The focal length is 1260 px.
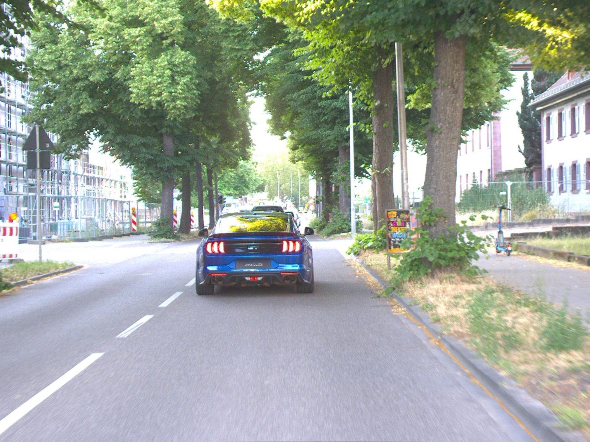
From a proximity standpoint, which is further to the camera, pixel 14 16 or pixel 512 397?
pixel 14 16

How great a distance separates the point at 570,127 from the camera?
68.9 m

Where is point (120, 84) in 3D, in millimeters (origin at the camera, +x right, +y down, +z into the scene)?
(-7975, -6203, 57713)

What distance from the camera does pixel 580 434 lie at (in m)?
7.76

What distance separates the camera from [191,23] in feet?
177

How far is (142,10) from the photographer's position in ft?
180

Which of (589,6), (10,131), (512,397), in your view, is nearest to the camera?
(512,397)

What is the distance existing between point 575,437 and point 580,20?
1524 cm

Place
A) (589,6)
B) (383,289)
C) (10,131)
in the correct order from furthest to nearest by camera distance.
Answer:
(10,131) → (383,289) → (589,6)

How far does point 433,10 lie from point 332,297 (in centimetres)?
529

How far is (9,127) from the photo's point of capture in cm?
7778

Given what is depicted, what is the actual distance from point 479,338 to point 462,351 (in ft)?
1.48

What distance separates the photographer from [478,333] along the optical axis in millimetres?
13354

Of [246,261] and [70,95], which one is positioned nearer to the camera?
[246,261]

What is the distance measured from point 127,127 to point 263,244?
4097 cm

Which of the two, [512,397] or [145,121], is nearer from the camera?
[512,397]

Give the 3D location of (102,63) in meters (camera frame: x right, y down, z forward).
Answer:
(-8.44, -6.88, 55.52)

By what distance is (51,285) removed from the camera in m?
26.0

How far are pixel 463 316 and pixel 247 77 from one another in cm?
5047

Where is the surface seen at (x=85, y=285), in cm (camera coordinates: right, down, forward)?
(-424, 129, 2561)

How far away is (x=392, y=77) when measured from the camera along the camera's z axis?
1224 inches

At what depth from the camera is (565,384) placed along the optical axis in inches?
378

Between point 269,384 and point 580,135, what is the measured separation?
5801cm
